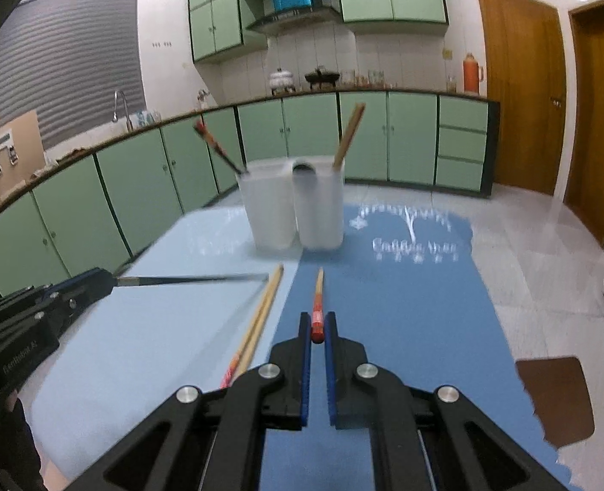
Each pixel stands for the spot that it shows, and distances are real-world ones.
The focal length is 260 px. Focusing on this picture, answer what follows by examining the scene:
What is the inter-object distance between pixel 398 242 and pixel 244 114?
216.7 cm

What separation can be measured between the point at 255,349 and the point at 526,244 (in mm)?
1623

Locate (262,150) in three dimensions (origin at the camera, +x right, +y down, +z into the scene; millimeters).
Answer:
(-356, -853, 2220)

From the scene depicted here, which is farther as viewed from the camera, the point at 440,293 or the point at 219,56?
the point at 219,56

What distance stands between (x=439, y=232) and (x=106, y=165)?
5.250ft

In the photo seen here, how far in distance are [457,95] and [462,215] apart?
85.3 centimetres

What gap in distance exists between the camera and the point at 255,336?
0.853 ft

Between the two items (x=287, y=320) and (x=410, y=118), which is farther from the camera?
(x=410, y=118)

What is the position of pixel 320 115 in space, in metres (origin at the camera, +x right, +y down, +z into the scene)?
(0.131, -1.010, 1.852)

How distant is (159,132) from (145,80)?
87.3cm

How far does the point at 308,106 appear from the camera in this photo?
6.059ft

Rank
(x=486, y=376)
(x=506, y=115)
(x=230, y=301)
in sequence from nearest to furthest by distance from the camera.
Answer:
(x=486, y=376) → (x=230, y=301) → (x=506, y=115)

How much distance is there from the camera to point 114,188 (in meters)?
1.219

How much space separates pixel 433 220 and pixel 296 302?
0.971 feet

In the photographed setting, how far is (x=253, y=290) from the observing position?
0.331 meters

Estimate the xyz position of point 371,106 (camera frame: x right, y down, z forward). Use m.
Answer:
(0.489, -1.013, 1.659)

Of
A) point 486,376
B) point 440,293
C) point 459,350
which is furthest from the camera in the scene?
point 440,293

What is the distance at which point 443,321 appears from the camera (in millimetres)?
246

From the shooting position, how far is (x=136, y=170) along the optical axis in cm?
132.4

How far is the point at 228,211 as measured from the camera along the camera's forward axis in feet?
1.810

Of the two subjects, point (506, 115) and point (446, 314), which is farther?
point (506, 115)

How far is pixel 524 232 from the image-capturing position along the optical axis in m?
1.225

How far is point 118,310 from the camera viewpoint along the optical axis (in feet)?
1.056
